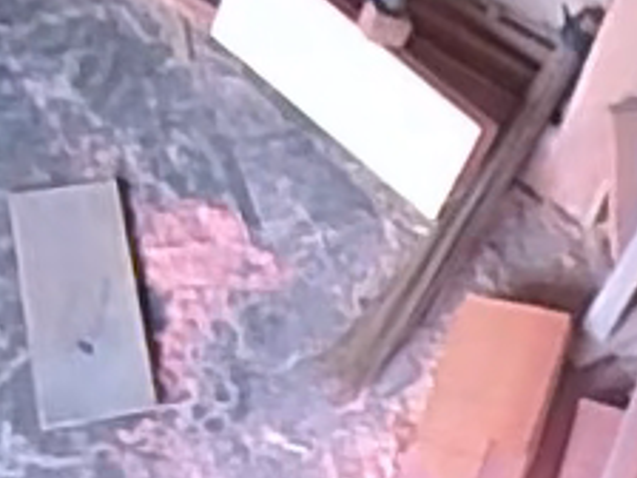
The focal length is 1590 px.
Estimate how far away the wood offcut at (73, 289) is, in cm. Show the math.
Opposite edges: (65, 184), (100, 422)
True size ≈ 24.3 cm
Apparent size = √((100 − 65)² + (422 − 184)²) = 241 px
Depth = focal length × true size ÷ apparent size = 1590 × 24.3 ÷ 241 = 160.3 cm
